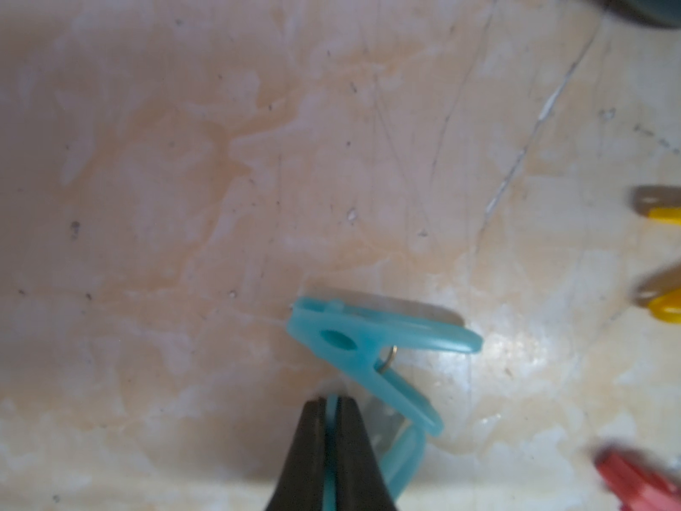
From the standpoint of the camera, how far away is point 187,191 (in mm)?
89

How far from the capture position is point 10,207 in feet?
0.295

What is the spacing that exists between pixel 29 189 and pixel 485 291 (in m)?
0.150

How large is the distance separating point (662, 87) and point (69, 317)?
0.194 m

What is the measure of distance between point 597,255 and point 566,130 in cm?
3.6

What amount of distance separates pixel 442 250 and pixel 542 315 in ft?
0.122

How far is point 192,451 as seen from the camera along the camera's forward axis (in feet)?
0.333

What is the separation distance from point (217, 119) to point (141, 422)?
0.102m

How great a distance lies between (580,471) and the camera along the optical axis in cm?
10.0

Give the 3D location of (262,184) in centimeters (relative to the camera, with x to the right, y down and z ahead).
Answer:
(-2.4, -2.1, 8.8)

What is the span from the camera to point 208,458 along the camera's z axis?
10.2 cm

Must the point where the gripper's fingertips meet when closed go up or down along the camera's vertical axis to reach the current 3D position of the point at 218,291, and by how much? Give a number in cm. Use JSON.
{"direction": "up", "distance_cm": 3.8}

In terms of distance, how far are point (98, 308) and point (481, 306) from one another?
5.00 inches

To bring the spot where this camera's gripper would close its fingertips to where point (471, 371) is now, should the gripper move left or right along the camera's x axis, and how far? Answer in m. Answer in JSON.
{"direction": "right", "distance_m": 0.046}

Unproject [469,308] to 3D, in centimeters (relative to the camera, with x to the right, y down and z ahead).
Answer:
(4.1, 1.5, 9.3)

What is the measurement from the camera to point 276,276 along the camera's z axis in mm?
92

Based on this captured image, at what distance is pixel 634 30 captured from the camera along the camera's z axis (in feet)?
0.265

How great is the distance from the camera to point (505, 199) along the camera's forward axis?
3.46 inches

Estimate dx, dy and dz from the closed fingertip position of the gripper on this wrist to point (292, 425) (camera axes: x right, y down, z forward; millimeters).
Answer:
(-13, 6, 4)

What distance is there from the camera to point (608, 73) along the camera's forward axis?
0.271ft

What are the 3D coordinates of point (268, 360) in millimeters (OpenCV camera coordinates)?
(-24, 33, 96)

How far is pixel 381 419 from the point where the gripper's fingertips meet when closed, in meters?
0.018
